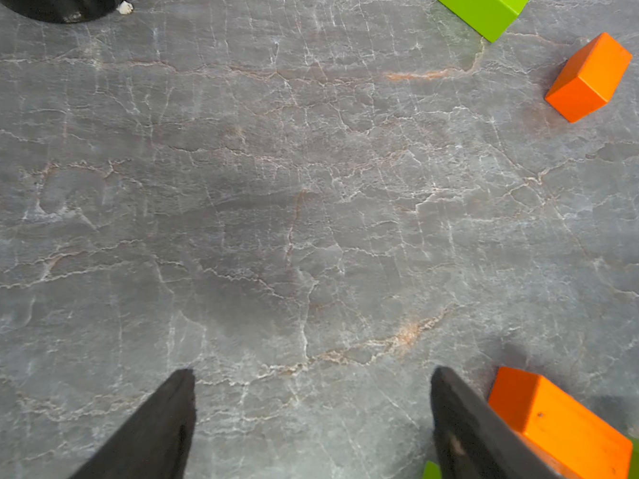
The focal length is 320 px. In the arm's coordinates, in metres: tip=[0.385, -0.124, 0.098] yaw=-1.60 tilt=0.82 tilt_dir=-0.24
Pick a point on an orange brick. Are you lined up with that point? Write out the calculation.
Orange brick: pixel (558, 422)
Where the gripper would land if lowered straight down: (272, 357)
Gap right in the image ≈ 0.140 m
Gap up in the image ≈ -0.029 m
Image right, in the arm's axes = (cos(yaw), sin(yaw)) = (cos(-1.60), sin(-1.60)) = (-0.029, -1.000)
Image up, in the arm's axes = (-sin(yaw), cos(yaw)) = (1.000, -0.029)
Move = gap right · image right + gap up · image up = 0.140 · (-0.029, -1.000) + (-0.029) · (1.000, -0.029) = (-0.033, -0.139) m
New position = tip + move = (0.385, -0.124) + (-0.033, -0.139) = (0.352, -0.263) m
Distance to move = √((-0.033)² + (-0.139)²) = 0.143 m
Lined up (within 0.02 m)? 0.143 ≥ 0.02, so no
